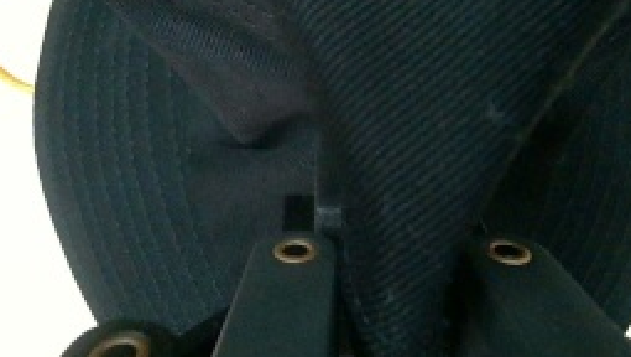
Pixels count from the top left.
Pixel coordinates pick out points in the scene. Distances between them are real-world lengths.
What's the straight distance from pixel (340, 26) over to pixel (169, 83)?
0.098 m
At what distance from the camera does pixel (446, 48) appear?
0.069 m
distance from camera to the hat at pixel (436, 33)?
0.069 m
